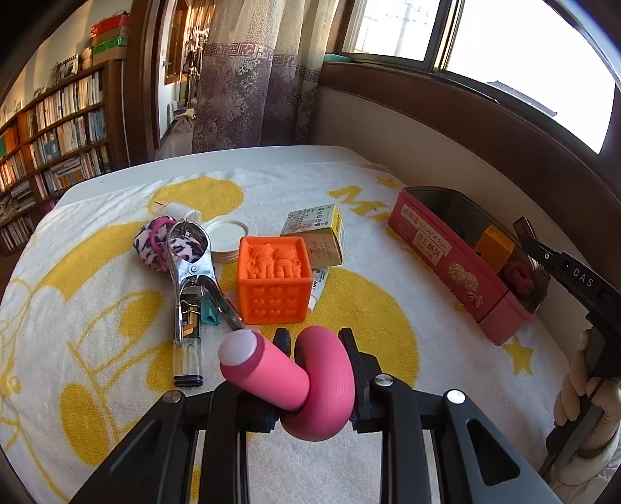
- When painting this scene from back to front, would the white lid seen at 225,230 be painted before the orange block seen at 274,277?
- Yes.
- If the arm drove the camera straight at either of the orange block seen at 274,277 or the white lid at the same speed, which would leave more time to stop before impact?
- The white lid.
